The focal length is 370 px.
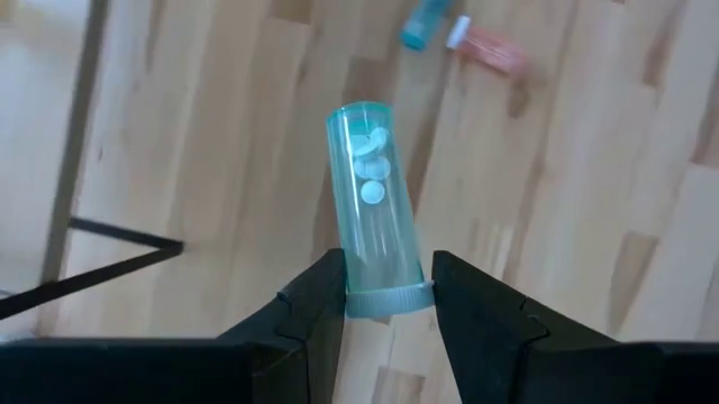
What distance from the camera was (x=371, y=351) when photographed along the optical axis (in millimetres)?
335

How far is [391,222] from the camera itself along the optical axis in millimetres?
109

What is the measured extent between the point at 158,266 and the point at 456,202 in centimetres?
28.2

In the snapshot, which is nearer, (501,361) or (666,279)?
(501,361)

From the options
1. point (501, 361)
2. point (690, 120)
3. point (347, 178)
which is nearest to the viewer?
point (501, 361)

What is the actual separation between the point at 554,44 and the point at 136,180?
396mm

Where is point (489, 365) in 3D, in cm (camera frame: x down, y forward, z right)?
(3.2, 7.2, 2.5)

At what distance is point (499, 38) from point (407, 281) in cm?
27.6

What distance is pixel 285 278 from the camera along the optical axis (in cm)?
33.6

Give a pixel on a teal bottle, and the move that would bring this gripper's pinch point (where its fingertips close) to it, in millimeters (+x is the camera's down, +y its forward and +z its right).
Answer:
(371, 202), offset (-20, 1, -7)

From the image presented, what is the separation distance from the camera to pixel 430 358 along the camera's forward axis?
333 mm

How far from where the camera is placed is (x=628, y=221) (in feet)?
1.04

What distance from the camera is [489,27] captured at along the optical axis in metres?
0.32

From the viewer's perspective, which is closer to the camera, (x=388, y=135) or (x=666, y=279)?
(x=388, y=135)

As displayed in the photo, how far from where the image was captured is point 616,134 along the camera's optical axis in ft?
1.03

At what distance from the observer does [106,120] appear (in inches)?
13.21

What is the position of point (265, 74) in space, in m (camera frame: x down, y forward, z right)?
(-0.117, 0.327, -0.086)

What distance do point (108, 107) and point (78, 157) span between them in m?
0.06
